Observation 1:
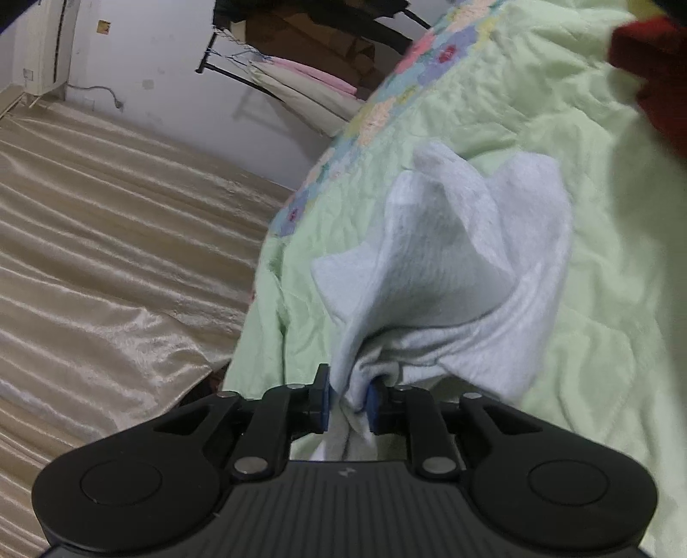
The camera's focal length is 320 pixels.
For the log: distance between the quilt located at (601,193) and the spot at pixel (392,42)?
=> ~870mm
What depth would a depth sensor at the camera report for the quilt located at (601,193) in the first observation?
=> ~160mm
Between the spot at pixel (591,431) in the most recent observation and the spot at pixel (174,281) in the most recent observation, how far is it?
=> ~1295mm
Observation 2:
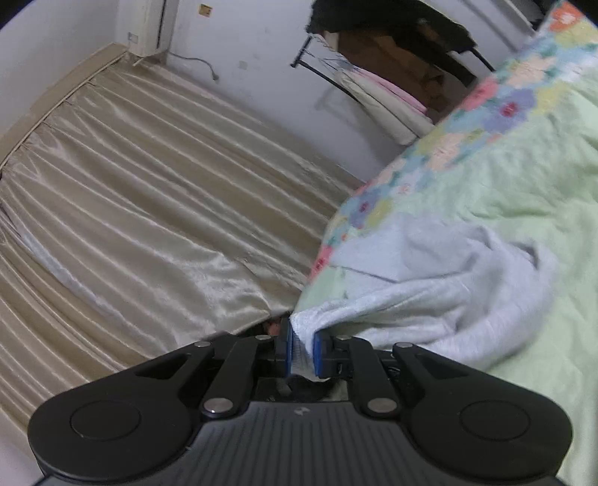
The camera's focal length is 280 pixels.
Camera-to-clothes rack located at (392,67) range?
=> ~784mm
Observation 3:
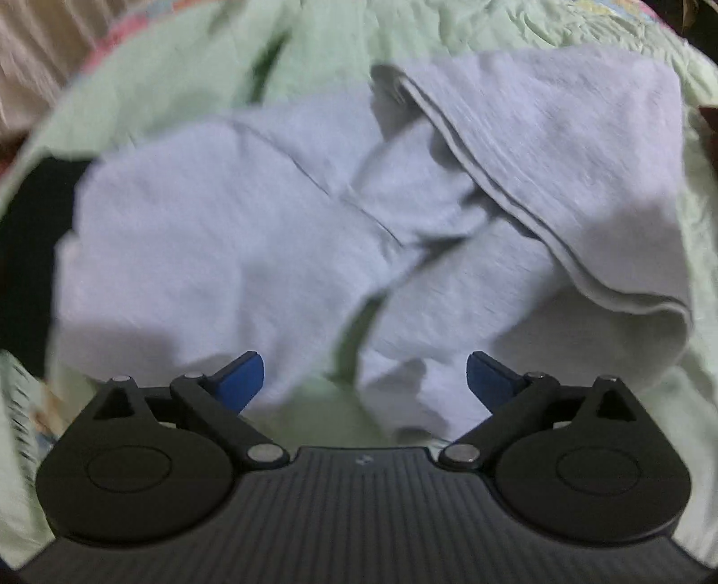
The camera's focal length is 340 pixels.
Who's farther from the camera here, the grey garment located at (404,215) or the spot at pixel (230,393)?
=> the grey garment located at (404,215)
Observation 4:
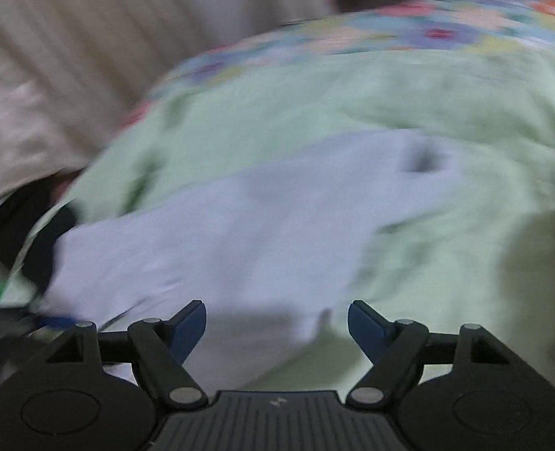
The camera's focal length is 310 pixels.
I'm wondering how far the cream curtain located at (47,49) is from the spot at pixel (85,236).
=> ~900mm
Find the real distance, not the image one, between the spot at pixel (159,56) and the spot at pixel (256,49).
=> ~769mm
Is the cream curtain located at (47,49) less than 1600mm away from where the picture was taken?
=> yes
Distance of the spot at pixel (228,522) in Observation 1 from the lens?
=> ~40mm
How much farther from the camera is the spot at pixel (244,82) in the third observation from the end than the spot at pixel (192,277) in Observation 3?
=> 1258mm
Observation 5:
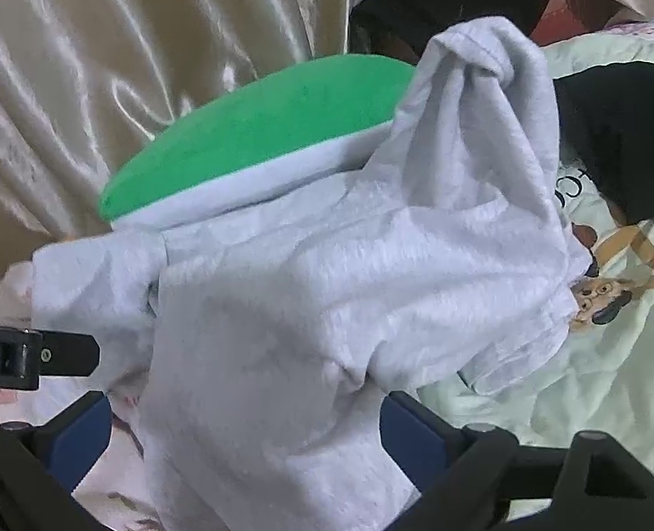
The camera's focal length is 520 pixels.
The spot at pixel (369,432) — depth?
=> ~224mm
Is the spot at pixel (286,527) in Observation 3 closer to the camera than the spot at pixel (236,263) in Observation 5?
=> yes
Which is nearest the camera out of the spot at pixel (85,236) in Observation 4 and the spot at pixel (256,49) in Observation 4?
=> the spot at pixel (85,236) in Observation 4
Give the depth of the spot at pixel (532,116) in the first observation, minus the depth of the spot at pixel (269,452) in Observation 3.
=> 166mm
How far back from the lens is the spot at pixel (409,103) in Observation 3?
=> ~219mm
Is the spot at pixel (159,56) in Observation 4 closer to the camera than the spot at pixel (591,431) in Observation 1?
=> no
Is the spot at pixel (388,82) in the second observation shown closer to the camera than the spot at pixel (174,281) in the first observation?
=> yes
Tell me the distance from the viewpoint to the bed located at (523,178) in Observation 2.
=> ~288mm
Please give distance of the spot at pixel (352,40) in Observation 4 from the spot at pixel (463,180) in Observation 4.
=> ~404mm
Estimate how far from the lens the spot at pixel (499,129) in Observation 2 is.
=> ~406mm
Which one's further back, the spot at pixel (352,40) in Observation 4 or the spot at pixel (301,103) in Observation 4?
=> the spot at pixel (352,40) in Observation 4
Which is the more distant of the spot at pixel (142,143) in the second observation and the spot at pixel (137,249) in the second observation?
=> the spot at pixel (142,143) in the second observation
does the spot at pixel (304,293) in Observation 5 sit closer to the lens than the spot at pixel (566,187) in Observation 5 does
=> yes
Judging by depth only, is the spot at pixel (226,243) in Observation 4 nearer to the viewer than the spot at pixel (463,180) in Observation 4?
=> no
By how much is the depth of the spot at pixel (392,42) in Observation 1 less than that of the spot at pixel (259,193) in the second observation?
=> 733mm
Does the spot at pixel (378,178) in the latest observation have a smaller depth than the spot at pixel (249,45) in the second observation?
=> yes
